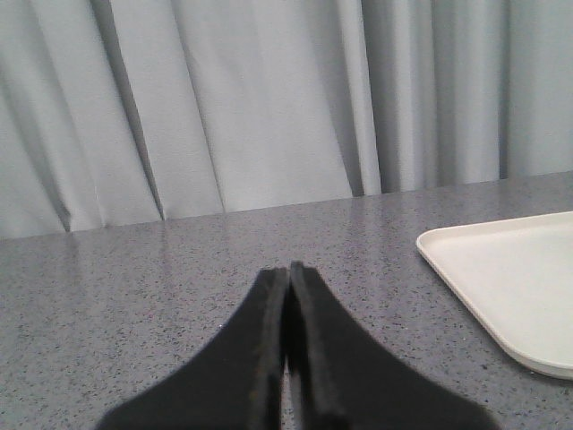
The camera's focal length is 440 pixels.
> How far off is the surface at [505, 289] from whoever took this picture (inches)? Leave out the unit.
13.3
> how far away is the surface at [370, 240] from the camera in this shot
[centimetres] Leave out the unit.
47.2
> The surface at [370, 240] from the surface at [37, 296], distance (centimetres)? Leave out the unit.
34.2
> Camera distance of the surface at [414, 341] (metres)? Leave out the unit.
0.291
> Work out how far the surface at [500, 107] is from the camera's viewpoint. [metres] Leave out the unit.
0.640
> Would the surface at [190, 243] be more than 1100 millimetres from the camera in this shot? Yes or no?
no
